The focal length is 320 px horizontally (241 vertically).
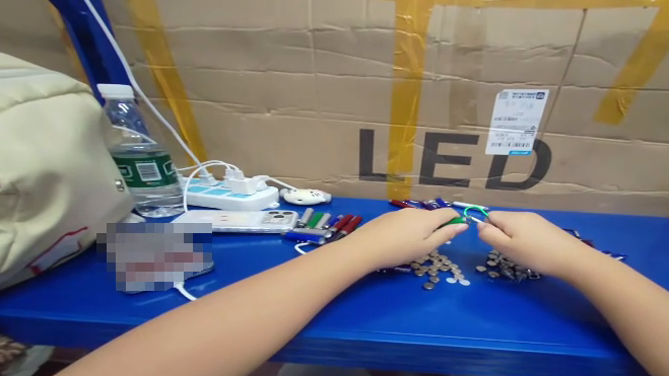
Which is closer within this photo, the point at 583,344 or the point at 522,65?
the point at 583,344

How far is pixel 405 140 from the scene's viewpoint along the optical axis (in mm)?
551

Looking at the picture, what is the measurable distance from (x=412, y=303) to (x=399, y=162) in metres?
0.352

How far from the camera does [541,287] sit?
0.302 metres

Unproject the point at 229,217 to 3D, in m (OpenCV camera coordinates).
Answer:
(-0.141, 0.056, 0.474)

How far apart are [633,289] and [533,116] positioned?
0.384 m

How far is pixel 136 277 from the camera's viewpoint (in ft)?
1.188

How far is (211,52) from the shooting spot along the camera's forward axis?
562 mm

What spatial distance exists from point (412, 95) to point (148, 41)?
1.311 ft

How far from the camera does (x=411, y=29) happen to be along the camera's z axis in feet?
1.553

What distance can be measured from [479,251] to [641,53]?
421 mm

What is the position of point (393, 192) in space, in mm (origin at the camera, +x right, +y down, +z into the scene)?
(113, 11, 604)

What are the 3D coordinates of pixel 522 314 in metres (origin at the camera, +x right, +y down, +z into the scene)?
(0.184, 0.164, 0.271)

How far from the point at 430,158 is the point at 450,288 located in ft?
1.077

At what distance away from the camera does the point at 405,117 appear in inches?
20.97

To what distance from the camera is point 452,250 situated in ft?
1.204

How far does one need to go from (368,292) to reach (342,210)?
29.0cm

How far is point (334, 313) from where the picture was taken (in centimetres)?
27.2

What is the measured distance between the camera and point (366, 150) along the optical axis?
576 mm
